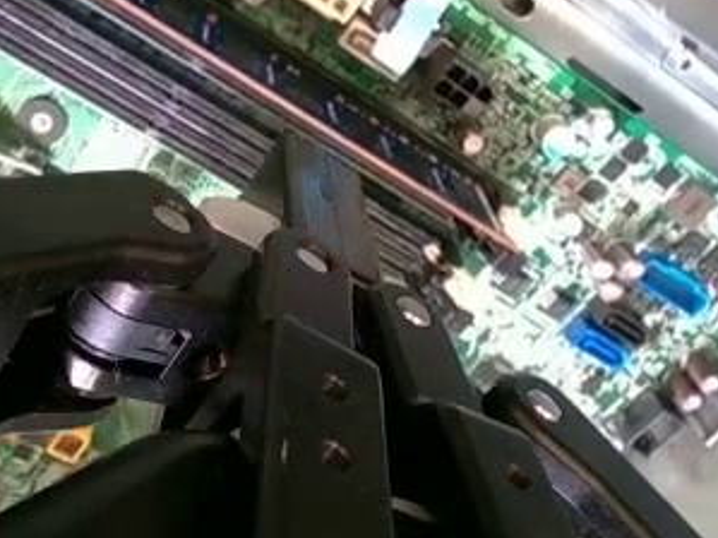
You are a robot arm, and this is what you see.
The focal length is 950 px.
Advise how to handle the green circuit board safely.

Gently, by its edges, avoiding static.

is pixel (383, 481) closer than 30mm to the camera
Write 1 for yes and 0 for no.

0

Camera distance of pixel (419, 337)? A rough figure will do.

123mm

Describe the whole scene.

Black mechanical gripper fingers with metal screws and pins fill the foreground, reaching toward a green circuit board. Long dark slots and a memory-module-like strip run diagonally across the board. Small components and blue connectors are on the right, and a silver metal surface is in the upper right corner.

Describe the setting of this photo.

It is a close-up view of computer hardware, with a green circuit board filling the background.

Along the viewing direction, how far away is the ram at (214, 54)? A rough figure will do.

191mm

